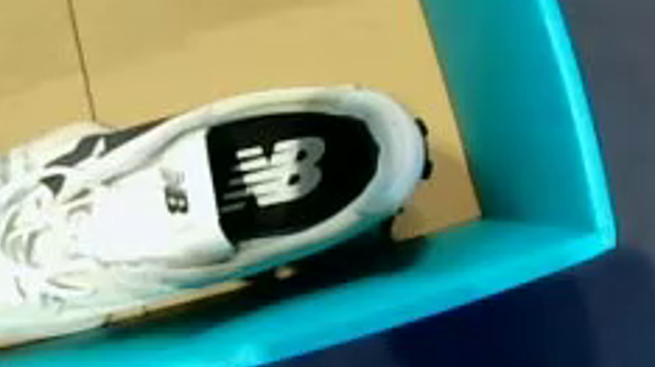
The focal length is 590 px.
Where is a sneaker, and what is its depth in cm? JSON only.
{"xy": [93, 225], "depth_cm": 24.2}
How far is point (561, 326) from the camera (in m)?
0.35
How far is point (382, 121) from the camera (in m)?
0.22
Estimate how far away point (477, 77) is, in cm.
29.7
